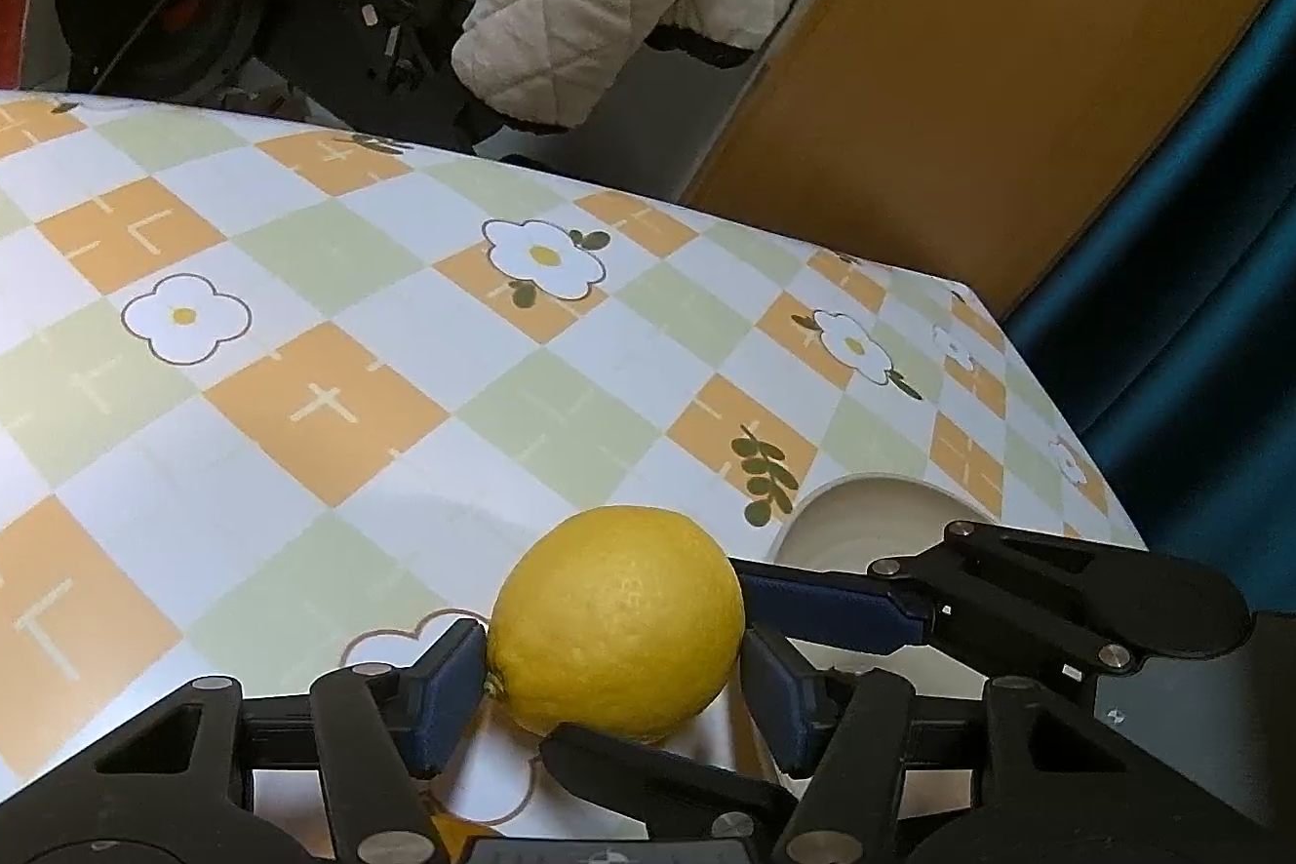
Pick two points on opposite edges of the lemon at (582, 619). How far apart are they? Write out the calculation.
Real size ~ 5.2 cm
Edge pixels: (493, 614), (743, 629)
Size in pixels = sqrt((743 - 493)**2 + (629 - 614)**2) = 250 px
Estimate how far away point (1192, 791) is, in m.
0.055
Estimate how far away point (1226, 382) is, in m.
0.446
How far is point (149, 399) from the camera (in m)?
0.177
